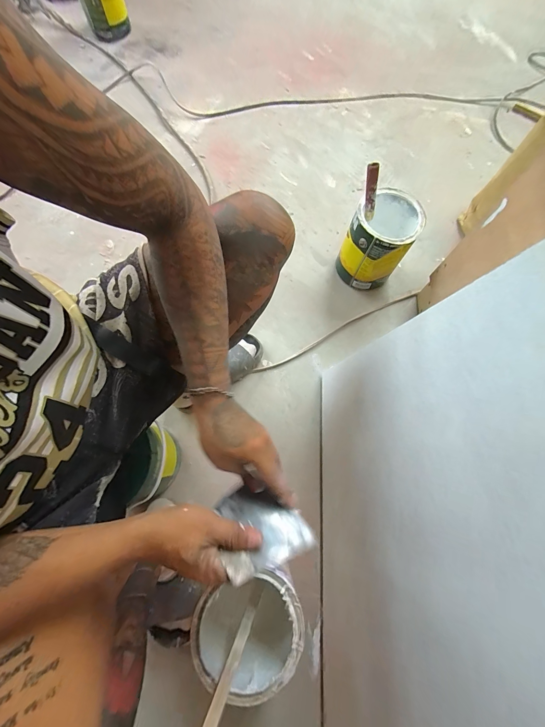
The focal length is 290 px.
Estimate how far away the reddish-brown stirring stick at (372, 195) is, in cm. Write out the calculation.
Endpoints: (373, 162), (368, 221)
Actual span: about 13.3 cm
Apparent span = sqrt((373 - 368)^2 + (221 - 162)^2) = 59 px
Distance = focal length * actual span / apparent span = 290 * 13.3 / 59 = 65.4 cm
